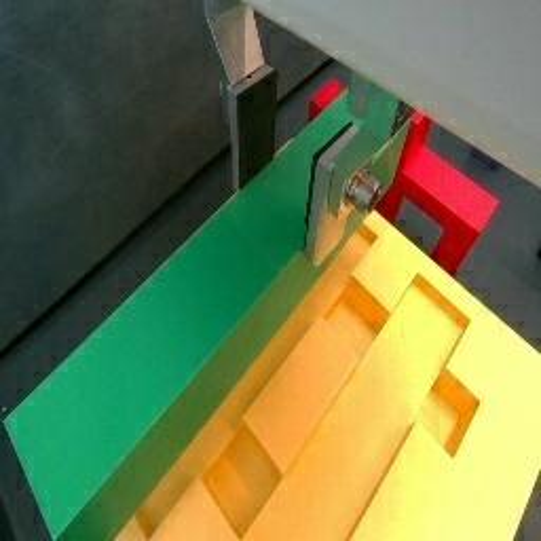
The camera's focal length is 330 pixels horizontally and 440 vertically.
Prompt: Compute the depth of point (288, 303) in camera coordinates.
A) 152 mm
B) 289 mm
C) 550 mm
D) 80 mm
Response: A) 152 mm

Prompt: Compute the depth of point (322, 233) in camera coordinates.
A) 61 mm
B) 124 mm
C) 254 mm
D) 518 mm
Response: B) 124 mm

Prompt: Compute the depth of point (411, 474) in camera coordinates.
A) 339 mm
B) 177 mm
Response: B) 177 mm

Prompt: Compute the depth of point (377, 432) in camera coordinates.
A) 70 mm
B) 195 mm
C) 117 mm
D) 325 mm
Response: B) 195 mm

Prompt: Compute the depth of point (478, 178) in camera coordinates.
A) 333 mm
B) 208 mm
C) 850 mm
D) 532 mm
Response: A) 333 mm

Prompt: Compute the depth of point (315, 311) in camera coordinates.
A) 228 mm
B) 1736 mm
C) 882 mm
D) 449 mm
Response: A) 228 mm

